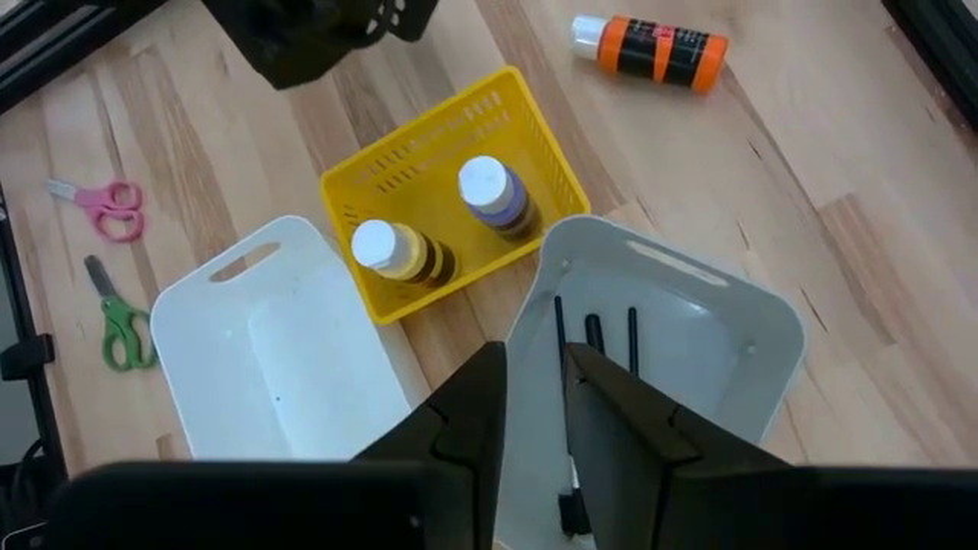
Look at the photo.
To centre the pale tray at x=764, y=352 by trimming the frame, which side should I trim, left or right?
left
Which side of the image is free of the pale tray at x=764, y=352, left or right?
left
